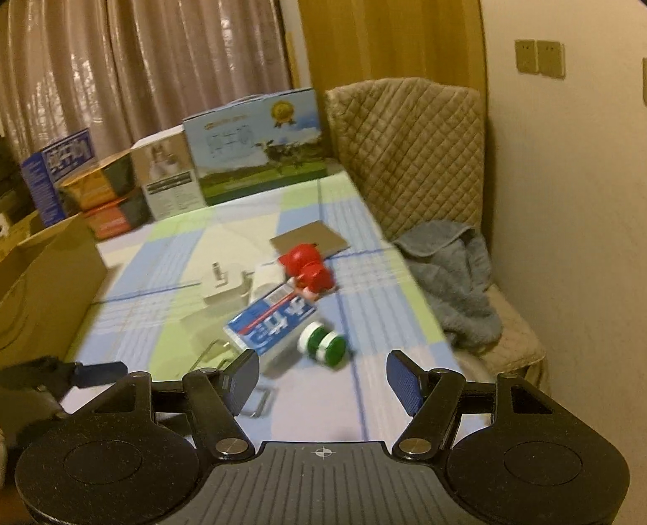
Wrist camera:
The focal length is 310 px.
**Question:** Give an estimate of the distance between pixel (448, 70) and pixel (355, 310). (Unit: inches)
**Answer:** Approximately 29.0 inches

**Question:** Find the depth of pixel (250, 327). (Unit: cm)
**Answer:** Approximately 27.6 centimetres

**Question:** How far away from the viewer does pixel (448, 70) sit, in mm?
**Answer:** Approximately 681 millimetres

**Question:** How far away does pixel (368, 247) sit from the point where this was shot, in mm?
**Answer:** Approximately 426 millimetres

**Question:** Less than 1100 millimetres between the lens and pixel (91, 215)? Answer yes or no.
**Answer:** Yes

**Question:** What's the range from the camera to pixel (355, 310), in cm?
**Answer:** Approximately 33.2 centimetres

